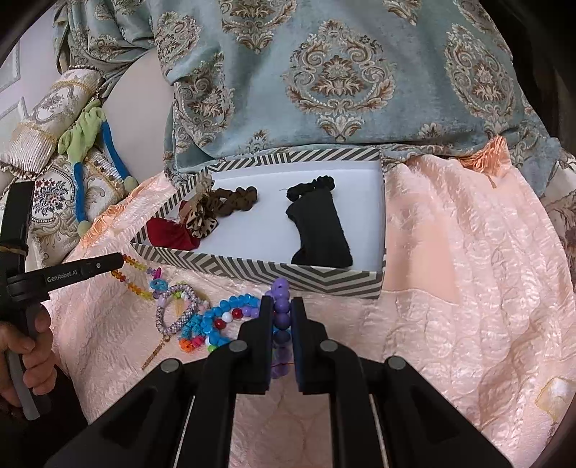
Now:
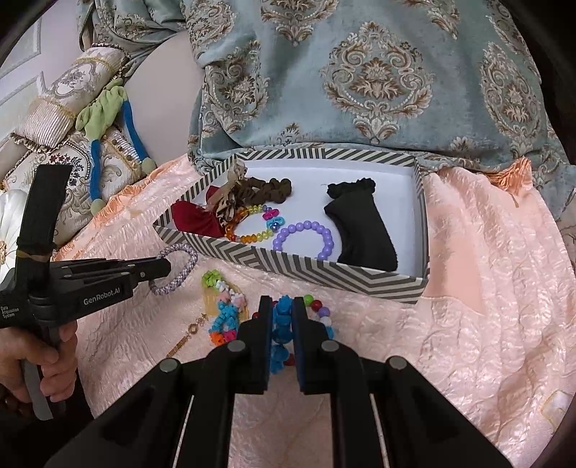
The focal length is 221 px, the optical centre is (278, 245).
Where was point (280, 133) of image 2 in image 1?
[248, 142]
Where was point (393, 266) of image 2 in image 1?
[347, 262]
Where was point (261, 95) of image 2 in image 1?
[228, 106]
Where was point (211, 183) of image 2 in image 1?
[183, 197]
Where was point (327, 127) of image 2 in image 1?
[292, 130]
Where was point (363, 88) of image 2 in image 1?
[325, 87]
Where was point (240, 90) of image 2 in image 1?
[208, 103]
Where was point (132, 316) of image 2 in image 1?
[115, 329]
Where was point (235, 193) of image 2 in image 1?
[203, 204]
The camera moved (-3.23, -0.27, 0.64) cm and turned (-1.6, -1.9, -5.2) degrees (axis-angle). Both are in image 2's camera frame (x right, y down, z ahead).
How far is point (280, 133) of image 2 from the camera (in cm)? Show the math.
Same point in image 1: (248, 142)
Lens distortion: too large to triangulate
Depth by eye ≈ 41.7 cm
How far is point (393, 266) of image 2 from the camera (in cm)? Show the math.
Same point in image 1: (347, 262)
Lens distortion: too large to triangulate
Depth by eye ≈ 16.2 cm
